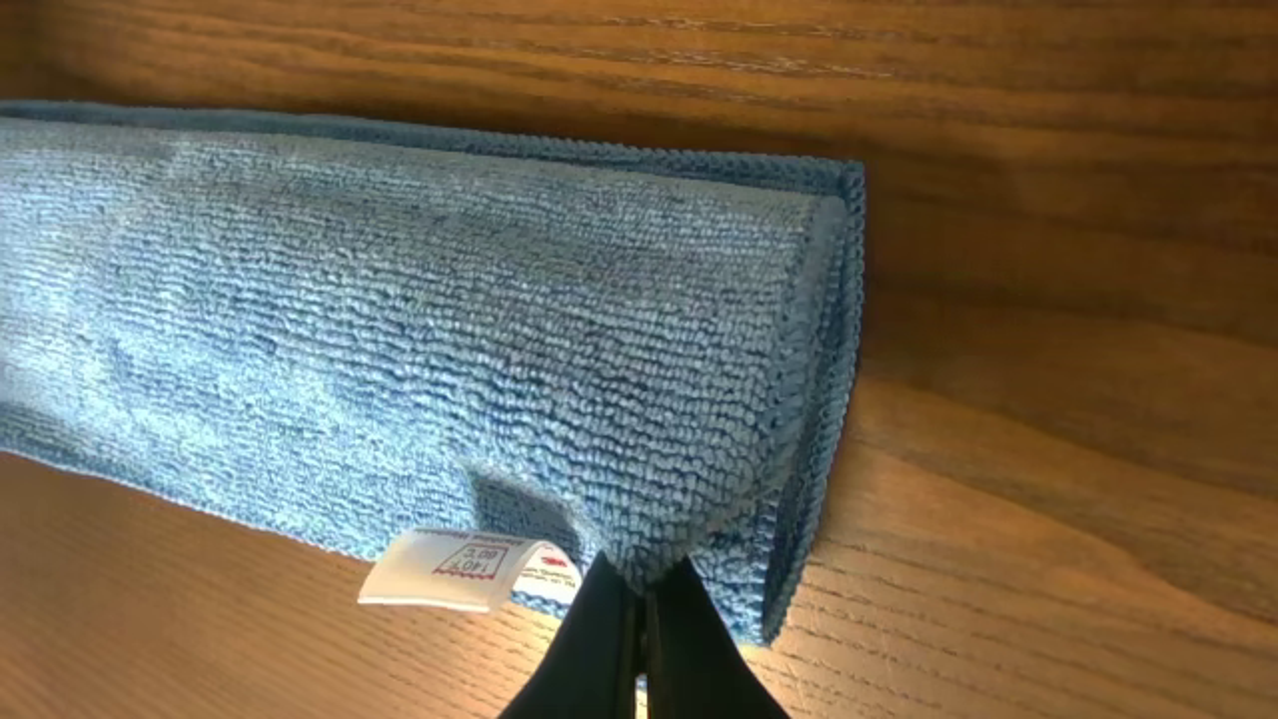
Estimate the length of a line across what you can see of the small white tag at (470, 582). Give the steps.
Physical size ≈ 1.4 cm
Opposite edges: (468, 610), (474, 533)
Size in pixels = √((474 − 468)² + (610 − 533)²) = 77 px
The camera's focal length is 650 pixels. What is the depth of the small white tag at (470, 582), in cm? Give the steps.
Depth = focal length × physical size / size in pixels = 650 × 1.4 / 77 = 11.8 cm
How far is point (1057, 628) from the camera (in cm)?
12.4
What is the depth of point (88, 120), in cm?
19.5
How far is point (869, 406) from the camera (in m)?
0.132
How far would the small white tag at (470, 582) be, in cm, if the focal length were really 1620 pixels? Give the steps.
Depth = focal length × physical size / size in pixels = 1620 × 1.4 / 77 = 29.5 cm
